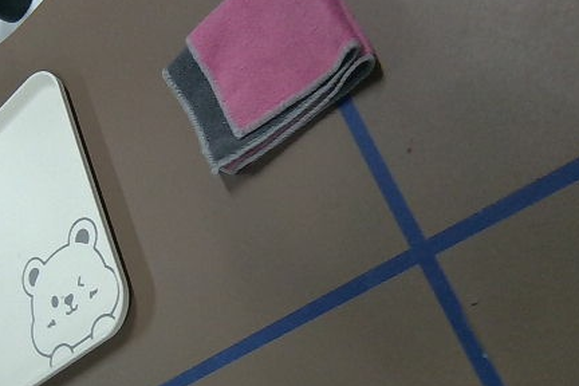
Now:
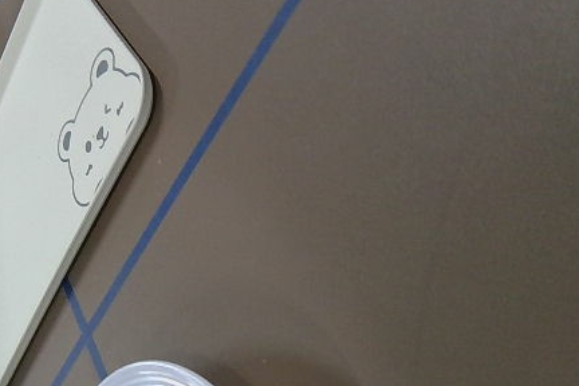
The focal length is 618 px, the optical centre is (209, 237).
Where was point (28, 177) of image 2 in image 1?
out of view
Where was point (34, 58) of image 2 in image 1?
[11, 155]
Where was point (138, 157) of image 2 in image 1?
[102, 349]
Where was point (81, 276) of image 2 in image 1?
out of view
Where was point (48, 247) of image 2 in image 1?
out of view
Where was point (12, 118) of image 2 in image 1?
out of view
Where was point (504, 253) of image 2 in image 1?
out of view
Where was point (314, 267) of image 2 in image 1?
out of view
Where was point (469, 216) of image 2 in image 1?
out of view
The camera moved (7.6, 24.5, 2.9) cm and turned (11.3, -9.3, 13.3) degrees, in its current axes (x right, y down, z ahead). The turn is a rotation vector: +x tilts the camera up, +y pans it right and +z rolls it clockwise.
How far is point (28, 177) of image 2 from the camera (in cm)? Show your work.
In image 1: out of view, so can't triangulate
Depth by eye ≈ 56.7 cm
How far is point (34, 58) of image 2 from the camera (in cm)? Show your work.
In image 1: (11, 155)
Lens distortion: small
Without the rotation = (11, 155) rotated by (-11.3, 9.3, -13.3) degrees = (117, 312)
Parallax in y = 312 - 58 = 254 px
Pixels from centre = 312 - 237 = 75 px
Depth = (focal length · move down - pixels from centre · move ahead) / parallax = (618 · 24.5 - 75 · 2.9) / 254 = (15141 - 217.5) / 254 = 14923.5 / 254 = 58.8 cm
